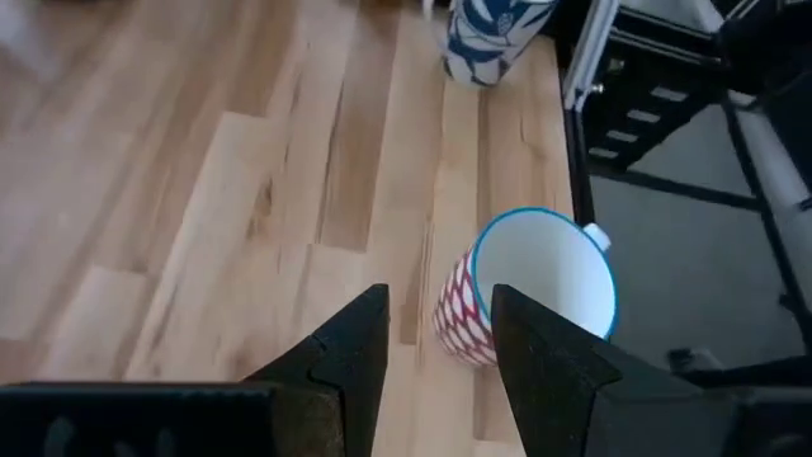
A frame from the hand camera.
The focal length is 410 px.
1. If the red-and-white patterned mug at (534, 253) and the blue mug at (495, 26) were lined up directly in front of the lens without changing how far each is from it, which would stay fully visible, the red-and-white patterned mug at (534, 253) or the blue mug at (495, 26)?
the red-and-white patterned mug
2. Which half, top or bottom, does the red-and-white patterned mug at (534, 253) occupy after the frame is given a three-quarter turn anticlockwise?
bottom
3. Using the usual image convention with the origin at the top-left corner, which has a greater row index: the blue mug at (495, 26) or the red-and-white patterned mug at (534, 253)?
the red-and-white patterned mug
